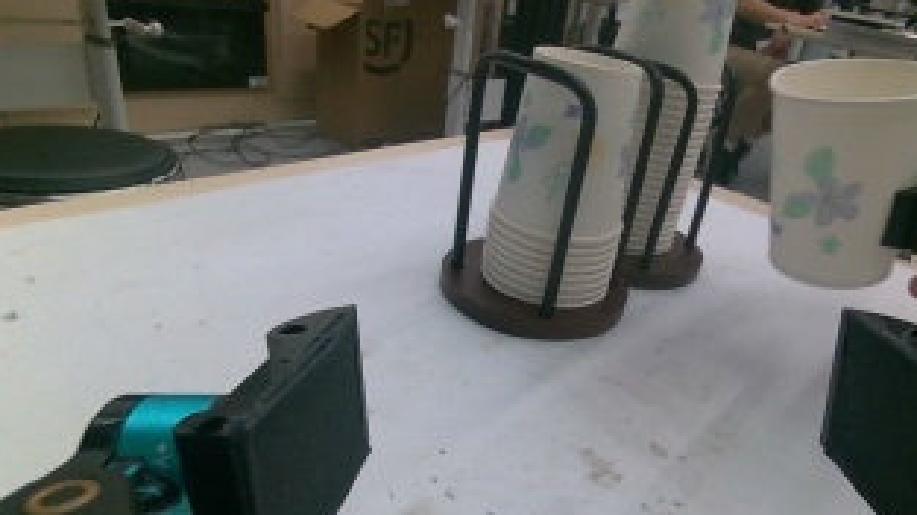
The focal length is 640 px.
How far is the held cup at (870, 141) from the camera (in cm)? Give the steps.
True span ~ 9.4 cm
Edges: (867, 286), (873, 60)
Span in the image = sqrt((873 - 867)**2 + (286 - 60)**2) = 226 px
Depth = focal length * true span / span in the image = 640 * 9.4 / 226 = 26.6 cm
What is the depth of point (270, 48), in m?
2.626
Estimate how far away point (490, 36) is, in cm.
255.9
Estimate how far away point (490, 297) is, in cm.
33.6
